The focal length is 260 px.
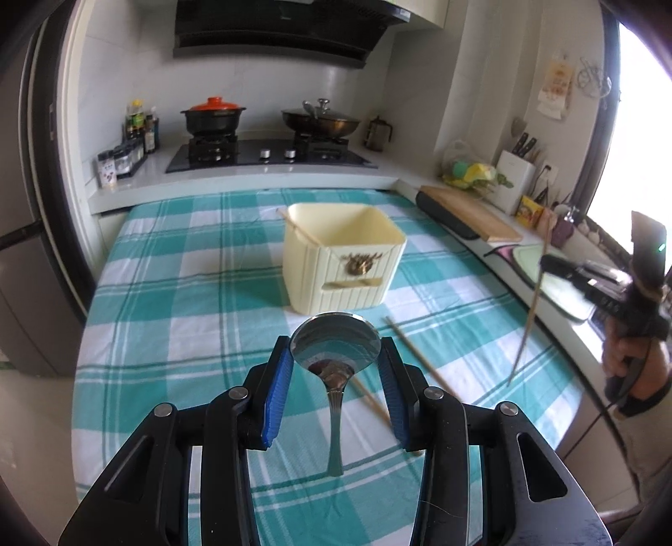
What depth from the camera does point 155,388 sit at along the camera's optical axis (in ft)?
0.81

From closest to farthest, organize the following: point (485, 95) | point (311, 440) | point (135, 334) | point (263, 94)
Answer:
point (311, 440) → point (135, 334) → point (485, 95) → point (263, 94)

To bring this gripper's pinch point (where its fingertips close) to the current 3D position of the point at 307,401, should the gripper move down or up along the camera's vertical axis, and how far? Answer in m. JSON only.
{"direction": "down", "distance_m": 0.114}

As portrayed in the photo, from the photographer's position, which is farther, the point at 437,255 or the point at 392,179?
the point at 392,179

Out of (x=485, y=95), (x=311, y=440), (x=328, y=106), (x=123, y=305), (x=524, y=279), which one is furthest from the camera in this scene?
(x=328, y=106)

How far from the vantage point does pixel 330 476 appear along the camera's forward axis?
21.8cm

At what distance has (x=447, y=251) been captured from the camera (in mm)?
642

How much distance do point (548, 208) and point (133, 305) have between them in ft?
4.44

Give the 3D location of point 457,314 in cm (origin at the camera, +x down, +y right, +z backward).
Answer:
(6.9, 23.5, -45.4)

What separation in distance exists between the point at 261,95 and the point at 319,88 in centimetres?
29.5

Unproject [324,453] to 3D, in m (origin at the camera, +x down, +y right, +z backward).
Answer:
(0.194, -0.011, -0.240)

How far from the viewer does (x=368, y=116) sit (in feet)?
4.03

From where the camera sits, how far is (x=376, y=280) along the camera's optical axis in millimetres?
391

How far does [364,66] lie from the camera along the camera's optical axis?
1.02 m

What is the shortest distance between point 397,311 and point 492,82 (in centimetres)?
112.8

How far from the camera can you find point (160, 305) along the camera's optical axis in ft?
1.14

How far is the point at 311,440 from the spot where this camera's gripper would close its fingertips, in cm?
19.1

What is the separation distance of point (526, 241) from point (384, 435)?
792 millimetres

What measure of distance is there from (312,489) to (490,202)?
1.15 m

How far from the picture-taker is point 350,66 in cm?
97.2

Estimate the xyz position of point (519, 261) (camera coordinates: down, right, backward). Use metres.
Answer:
(-0.040, 0.459, -0.522)

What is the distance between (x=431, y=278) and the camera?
1.729 ft

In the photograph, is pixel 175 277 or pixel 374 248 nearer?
pixel 374 248

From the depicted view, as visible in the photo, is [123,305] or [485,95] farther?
[485,95]

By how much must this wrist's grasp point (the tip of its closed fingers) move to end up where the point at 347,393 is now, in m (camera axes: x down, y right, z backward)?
(0.110, 0.017, -0.174)

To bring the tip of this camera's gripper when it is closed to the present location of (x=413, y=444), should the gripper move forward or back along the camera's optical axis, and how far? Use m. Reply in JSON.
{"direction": "back", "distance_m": 0.069}

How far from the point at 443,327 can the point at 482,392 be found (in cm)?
13.6
